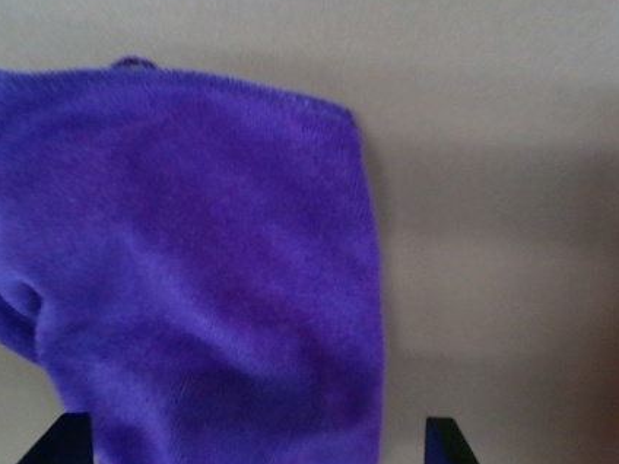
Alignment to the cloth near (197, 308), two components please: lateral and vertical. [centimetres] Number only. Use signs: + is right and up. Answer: [-2.2, +3.0]
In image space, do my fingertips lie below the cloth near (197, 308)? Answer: yes
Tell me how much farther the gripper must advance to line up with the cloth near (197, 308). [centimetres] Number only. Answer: 2.2
